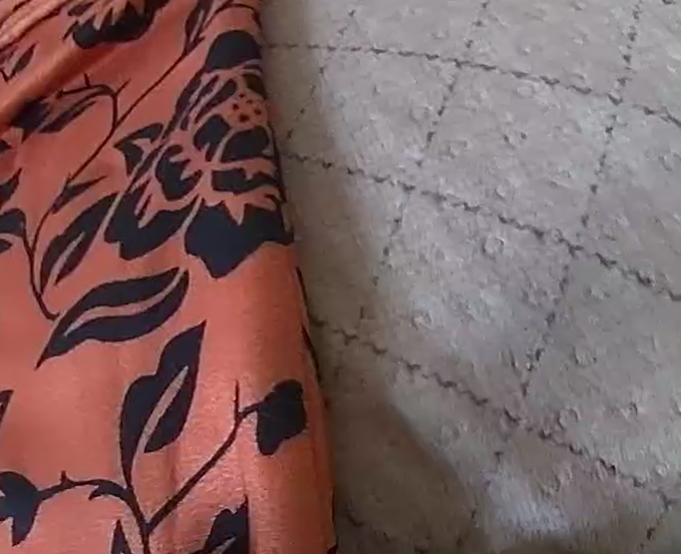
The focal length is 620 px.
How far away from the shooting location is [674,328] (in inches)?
3.89

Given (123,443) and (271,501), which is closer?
(271,501)

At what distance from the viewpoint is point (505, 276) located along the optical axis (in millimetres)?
113

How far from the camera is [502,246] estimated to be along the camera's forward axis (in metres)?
0.114

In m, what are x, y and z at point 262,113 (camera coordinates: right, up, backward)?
(-0.017, 0.038, -0.138)

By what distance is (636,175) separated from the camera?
0.354ft

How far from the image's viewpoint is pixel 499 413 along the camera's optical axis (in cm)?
10.6

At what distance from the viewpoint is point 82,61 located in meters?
0.187

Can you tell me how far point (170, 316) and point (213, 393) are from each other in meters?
0.021

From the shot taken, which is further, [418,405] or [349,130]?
[349,130]

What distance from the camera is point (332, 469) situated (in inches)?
4.47

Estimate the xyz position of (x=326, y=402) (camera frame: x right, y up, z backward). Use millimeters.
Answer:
(-3, -24, -117)

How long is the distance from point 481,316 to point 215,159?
6.5cm

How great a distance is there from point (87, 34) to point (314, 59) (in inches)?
3.25

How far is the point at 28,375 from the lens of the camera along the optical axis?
14.3cm

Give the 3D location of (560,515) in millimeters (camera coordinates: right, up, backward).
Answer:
(41, -41, -100)

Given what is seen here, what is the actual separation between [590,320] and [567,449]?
23mm

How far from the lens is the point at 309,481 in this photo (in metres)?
0.101

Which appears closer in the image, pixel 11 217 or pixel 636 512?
pixel 636 512

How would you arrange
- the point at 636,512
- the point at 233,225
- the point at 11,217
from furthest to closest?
the point at 11,217 > the point at 233,225 > the point at 636,512

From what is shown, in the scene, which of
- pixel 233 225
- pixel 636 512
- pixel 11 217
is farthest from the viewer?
pixel 11 217

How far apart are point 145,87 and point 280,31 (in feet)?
0.141

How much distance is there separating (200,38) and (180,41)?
0.014 m
